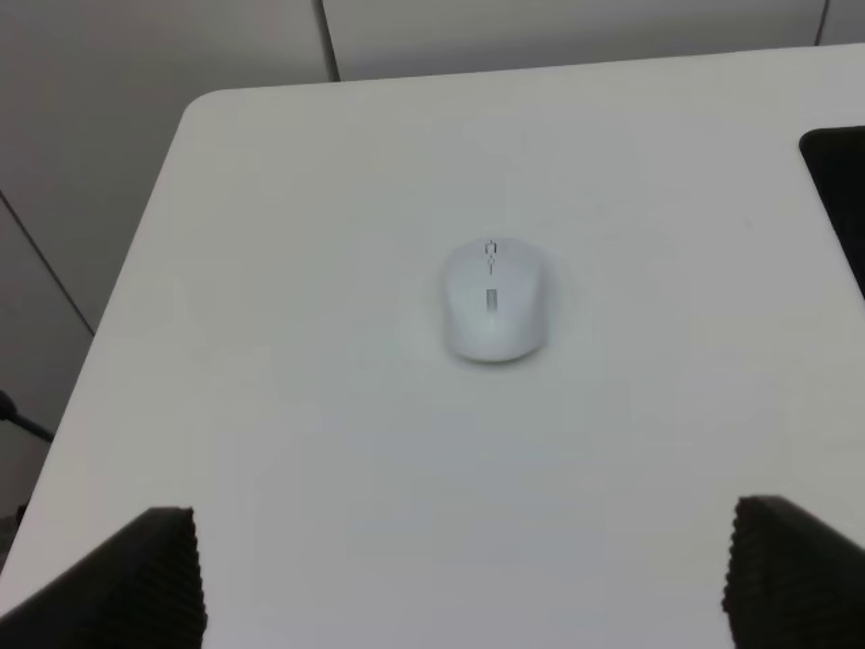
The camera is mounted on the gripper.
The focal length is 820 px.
<question>the mouse how wide
(a) 2.9 centimeters
(b) 5.7 centimeters</question>
<answer>b</answer>
<question>How far from the camera would you say the mouse is?
(a) 30.1 centimeters
(b) 45.8 centimeters
(c) 69.6 centimeters</question>
<answer>b</answer>
